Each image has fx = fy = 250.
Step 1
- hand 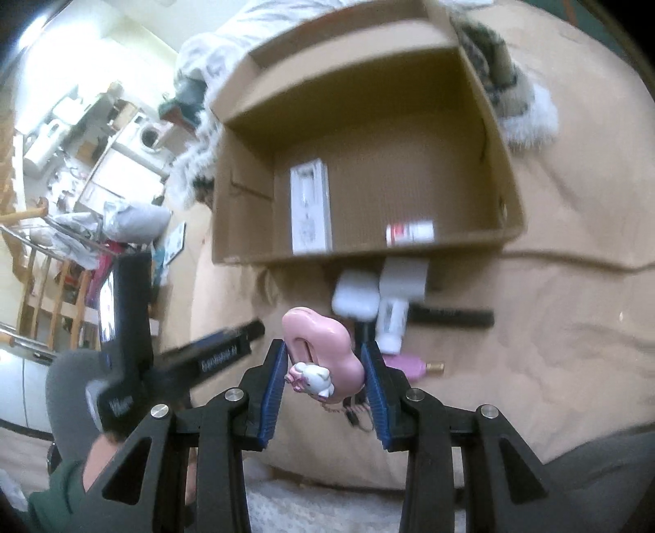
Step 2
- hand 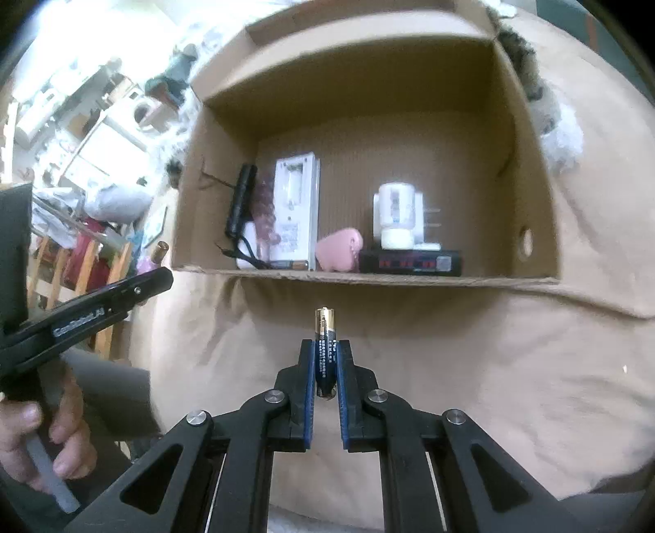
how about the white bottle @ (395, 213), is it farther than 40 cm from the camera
nope
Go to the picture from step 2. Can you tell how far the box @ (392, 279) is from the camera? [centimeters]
13.2 cm
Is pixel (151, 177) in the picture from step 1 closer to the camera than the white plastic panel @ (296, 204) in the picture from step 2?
nope
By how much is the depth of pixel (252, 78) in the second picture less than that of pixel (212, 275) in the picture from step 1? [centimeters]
21.4 cm
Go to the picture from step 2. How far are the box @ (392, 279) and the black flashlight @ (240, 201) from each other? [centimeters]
19.9 cm
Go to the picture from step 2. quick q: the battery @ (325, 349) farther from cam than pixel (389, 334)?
nope
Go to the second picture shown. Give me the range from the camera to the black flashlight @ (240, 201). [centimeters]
25.4 cm
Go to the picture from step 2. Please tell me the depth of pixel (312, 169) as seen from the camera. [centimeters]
24.0 cm
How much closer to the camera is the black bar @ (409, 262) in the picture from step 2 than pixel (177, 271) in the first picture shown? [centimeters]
117.2 cm
